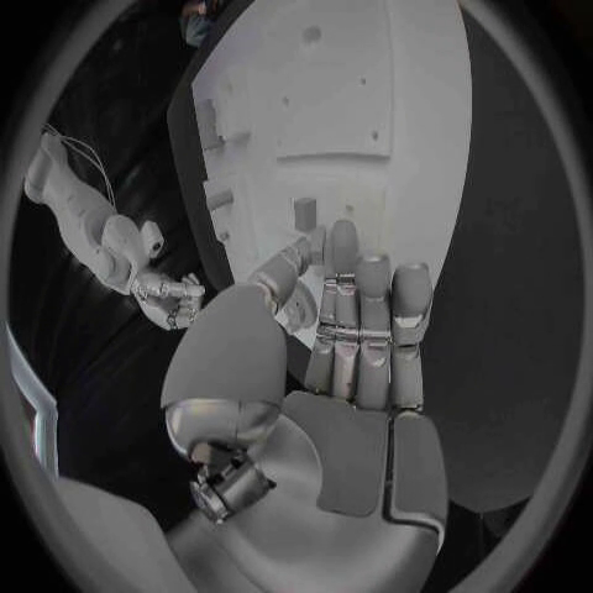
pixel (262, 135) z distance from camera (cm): 15.0
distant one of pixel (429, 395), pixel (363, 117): pixel (429, 395)
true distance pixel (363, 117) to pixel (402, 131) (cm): 2.6
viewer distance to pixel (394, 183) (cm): 9.6
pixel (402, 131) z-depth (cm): 7.6
